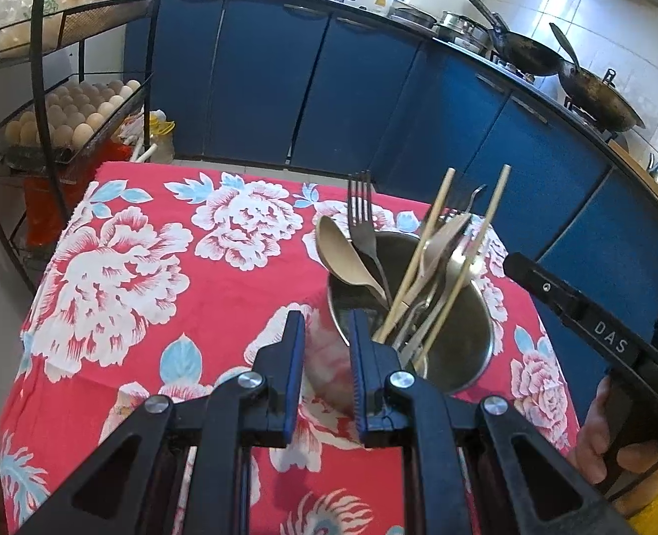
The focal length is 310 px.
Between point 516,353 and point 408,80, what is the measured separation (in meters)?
1.157

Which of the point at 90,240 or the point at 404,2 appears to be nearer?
the point at 90,240

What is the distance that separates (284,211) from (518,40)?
106.0cm

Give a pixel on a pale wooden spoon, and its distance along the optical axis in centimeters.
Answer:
(345, 253), 17.5 centimeters

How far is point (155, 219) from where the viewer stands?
10.30 inches

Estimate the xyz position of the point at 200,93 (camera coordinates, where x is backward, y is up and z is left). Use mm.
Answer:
(-960, 655, 492)

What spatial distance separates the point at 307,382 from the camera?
0.695 ft

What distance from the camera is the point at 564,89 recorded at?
60.7 centimetres

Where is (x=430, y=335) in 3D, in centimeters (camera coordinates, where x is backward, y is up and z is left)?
(-20.9, -5.0, -7.3)

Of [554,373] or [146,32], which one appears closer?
[554,373]

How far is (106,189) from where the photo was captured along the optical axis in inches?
10.34

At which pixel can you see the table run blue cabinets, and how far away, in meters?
[260, 79], 0.971 meters

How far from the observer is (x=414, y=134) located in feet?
3.606

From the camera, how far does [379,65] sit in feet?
3.262

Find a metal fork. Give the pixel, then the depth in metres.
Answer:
(362, 213), 0.201 metres

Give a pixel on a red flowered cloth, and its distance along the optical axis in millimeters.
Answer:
(130,278), 216 millimeters

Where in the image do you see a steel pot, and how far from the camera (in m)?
(459,348), 0.209 m

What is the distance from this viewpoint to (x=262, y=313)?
23.9cm

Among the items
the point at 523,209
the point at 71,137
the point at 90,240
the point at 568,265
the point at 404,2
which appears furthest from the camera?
the point at 404,2

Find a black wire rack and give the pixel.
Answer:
[31, 79]

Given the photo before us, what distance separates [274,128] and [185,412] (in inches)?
49.59

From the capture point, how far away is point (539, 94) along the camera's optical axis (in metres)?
0.535

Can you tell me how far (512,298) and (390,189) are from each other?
1017 millimetres
